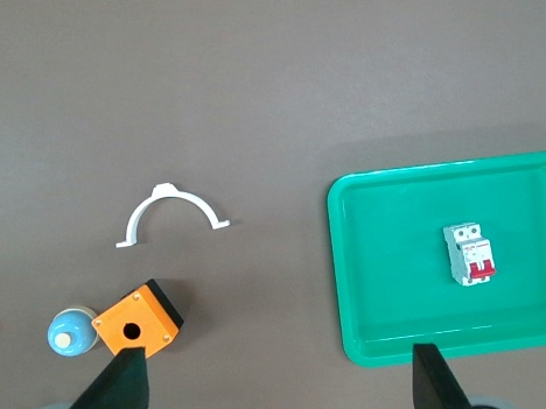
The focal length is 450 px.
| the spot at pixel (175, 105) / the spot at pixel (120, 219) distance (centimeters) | 17 |
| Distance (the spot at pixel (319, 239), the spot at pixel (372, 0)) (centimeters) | 33 |
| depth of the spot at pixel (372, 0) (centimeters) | 58 |
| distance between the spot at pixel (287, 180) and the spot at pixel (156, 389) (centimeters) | 35 |
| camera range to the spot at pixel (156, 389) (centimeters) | 66 |
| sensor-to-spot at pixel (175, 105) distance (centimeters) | 61 |
